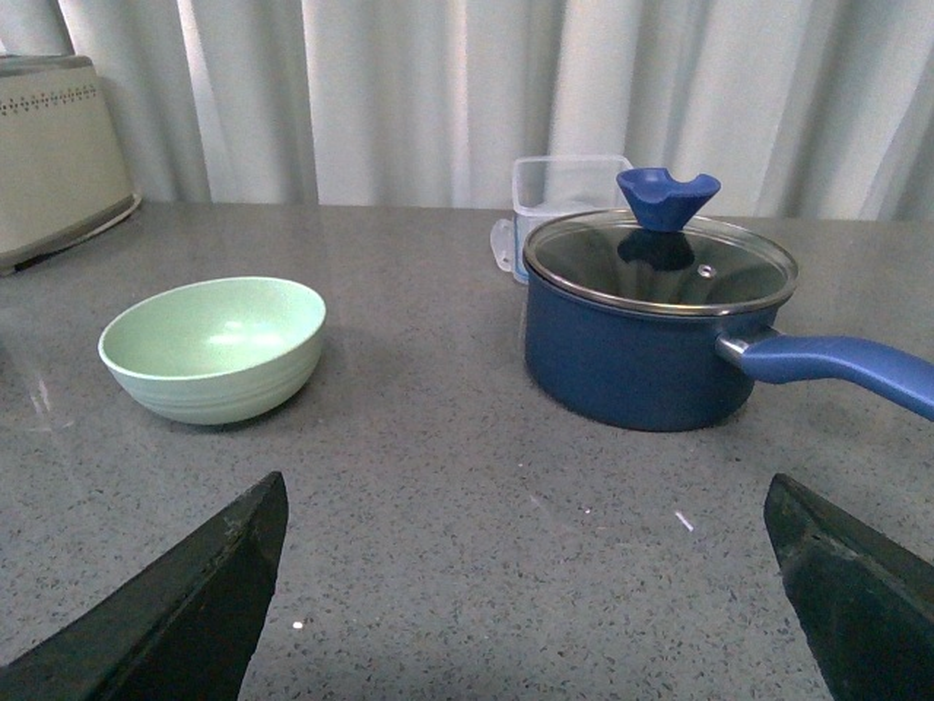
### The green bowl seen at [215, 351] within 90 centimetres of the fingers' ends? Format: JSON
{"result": true}

